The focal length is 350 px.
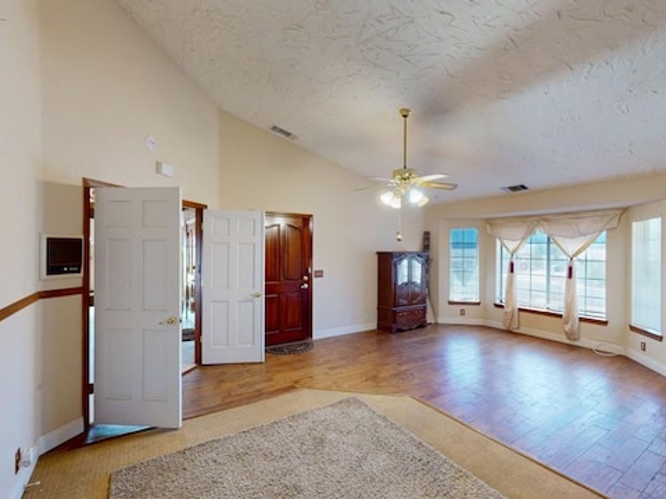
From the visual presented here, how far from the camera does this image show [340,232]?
19.8 ft

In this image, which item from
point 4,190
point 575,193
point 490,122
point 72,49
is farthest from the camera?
point 575,193

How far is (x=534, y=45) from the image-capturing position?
2380 millimetres

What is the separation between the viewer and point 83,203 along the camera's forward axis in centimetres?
294

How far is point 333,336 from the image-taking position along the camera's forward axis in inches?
231

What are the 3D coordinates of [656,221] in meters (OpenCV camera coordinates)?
(4.20, -0.37, 4.23)

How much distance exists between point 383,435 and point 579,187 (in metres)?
4.41

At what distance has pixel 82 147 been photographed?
9.50 ft

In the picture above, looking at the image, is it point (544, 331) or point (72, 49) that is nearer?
point (72, 49)

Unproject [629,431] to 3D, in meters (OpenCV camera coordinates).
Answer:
(2.44, 1.50, 2.70)

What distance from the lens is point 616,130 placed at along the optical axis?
3.24 metres

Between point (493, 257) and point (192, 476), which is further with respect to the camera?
point (493, 257)

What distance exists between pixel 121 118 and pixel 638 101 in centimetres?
445

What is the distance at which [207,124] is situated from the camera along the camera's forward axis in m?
4.65

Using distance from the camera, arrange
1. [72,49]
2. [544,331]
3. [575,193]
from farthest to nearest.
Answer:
[544,331] > [575,193] > [72,49]

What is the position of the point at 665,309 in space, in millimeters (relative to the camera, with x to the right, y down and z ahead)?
(4049, 735, 3967)

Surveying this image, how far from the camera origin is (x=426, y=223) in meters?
7.08

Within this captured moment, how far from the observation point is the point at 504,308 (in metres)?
6.33

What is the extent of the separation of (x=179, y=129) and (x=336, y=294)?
3340 millimetres

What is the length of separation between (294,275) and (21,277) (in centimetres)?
350

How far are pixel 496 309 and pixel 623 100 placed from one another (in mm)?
4519

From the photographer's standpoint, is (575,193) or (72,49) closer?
(72,49)

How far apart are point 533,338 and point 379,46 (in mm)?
5216
